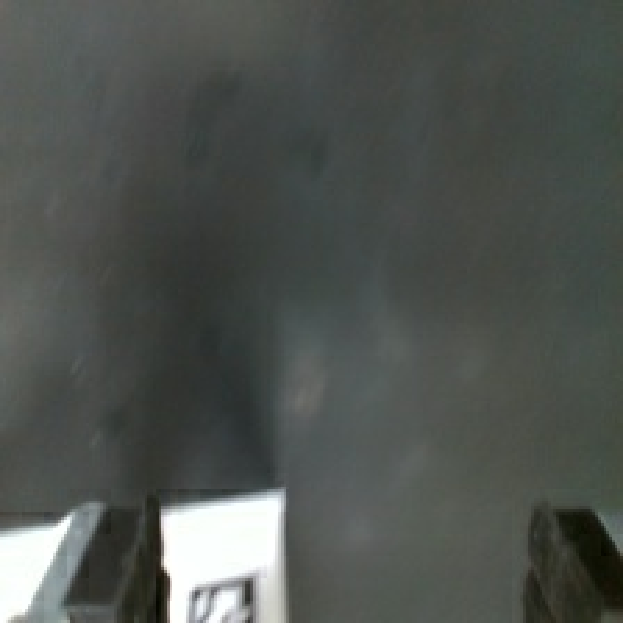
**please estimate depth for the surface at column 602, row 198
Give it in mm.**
I'd estimate 148 millimetres.

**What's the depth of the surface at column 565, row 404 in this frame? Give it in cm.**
Around 16.6 centimetres.

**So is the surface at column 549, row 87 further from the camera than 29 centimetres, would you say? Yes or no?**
No.

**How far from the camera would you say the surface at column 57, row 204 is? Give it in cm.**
Estimated at 12.5 centimetres.

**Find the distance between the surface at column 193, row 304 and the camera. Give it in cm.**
I'd say 13.7 centimetres.

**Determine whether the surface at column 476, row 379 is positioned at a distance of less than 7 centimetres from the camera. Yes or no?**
No.

